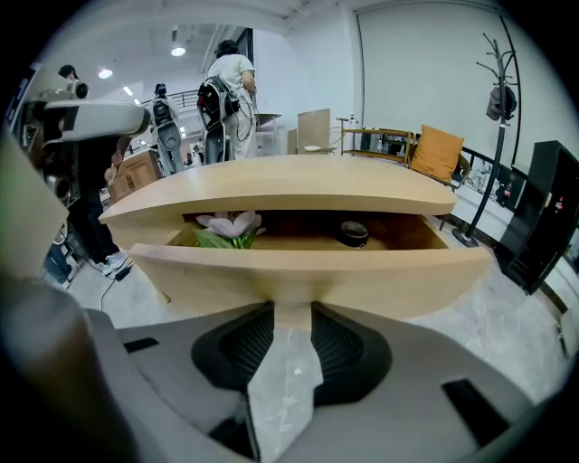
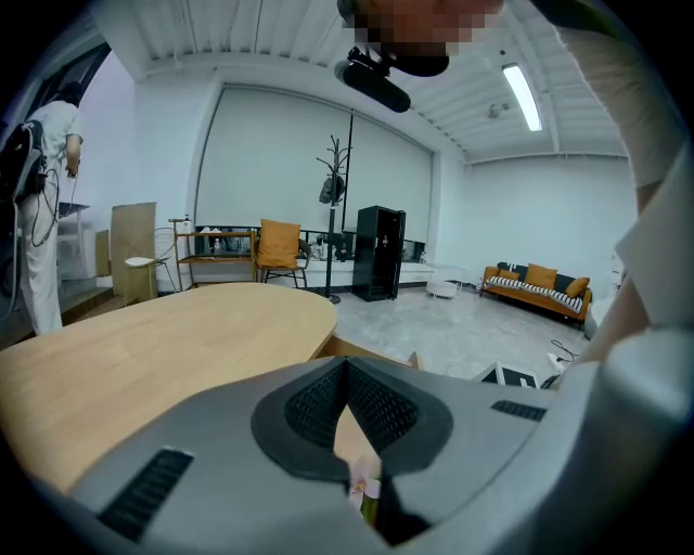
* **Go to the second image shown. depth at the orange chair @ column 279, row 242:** 1.43 m.
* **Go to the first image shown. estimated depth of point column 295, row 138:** 1.93 m.
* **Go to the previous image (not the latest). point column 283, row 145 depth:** 2.17 m.
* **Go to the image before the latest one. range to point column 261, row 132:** 1.90 m.
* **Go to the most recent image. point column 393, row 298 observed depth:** 1.89 m.
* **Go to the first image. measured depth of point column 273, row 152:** 2.27 m.
